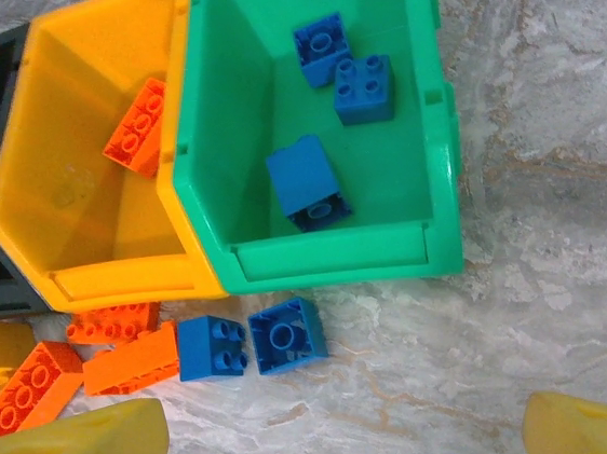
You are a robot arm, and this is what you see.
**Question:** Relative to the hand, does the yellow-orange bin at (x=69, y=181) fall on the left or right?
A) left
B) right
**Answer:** A) left

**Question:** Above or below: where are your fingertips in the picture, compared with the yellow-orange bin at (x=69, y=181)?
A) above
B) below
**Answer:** B) below

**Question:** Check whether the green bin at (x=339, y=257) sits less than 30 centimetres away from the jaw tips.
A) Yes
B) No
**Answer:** A) Yes

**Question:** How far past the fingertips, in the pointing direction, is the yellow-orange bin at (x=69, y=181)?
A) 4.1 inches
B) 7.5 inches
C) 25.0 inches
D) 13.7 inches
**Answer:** B) 7.5 inches

